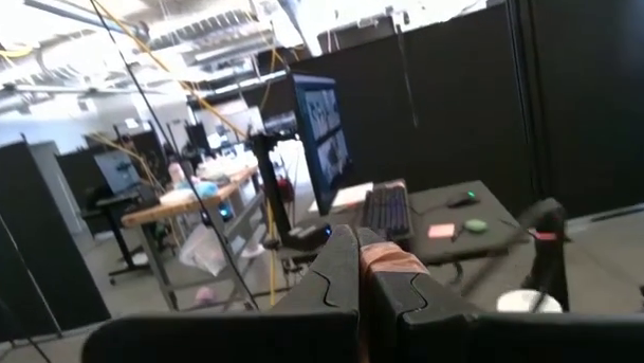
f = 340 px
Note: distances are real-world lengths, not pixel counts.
The Euclidean distance from pixel (484, 61) to pixel (62, 101) measures 5.0 meters.
The camera sees pixel (582, 272) at a depth of 2.1 meters.
Seen from the camera, pixel (421, 152) lies at a depth of 2.5 meters.
Going straight from pixel (90, 160) to pixel (582, 272) covers 4.6 meters.
Judging by eye, pixel (157, 269) is 2.6 meters from the camera.
